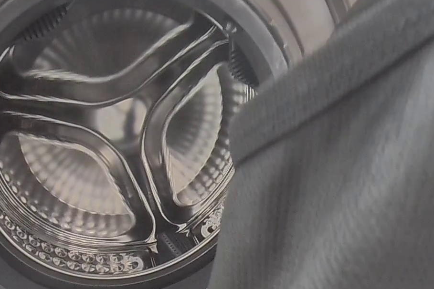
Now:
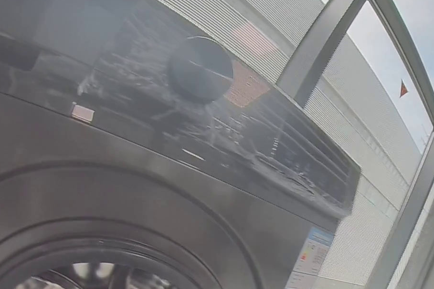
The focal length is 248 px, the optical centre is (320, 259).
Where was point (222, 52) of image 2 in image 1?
out of view
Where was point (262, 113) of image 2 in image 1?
out of view
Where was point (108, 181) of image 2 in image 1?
out of view
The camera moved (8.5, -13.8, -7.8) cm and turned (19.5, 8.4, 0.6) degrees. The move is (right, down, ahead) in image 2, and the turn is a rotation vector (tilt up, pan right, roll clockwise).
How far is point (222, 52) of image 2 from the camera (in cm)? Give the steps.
In image 1: out of view, so can't triangulate
Estimated depth ≈ 18.4 cm
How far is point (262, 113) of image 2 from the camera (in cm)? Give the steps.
In image 1: out of view, so can't triangulate
Estimated depth ≈ 24.0 cm
